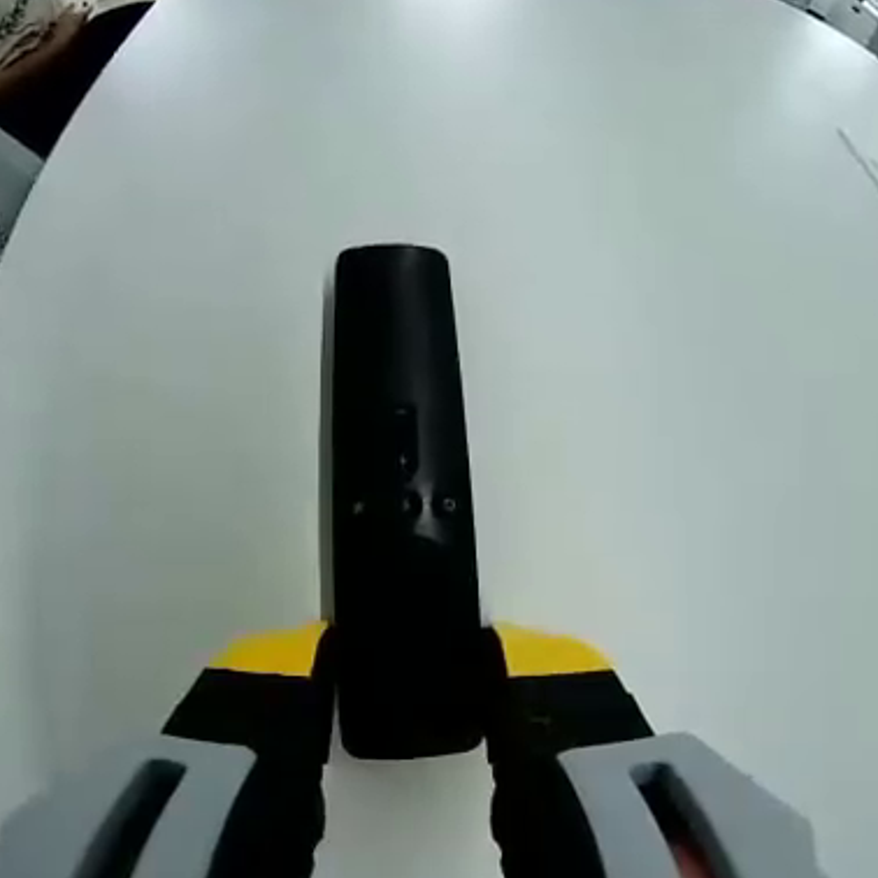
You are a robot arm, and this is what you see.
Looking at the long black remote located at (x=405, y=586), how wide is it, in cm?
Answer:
3.5
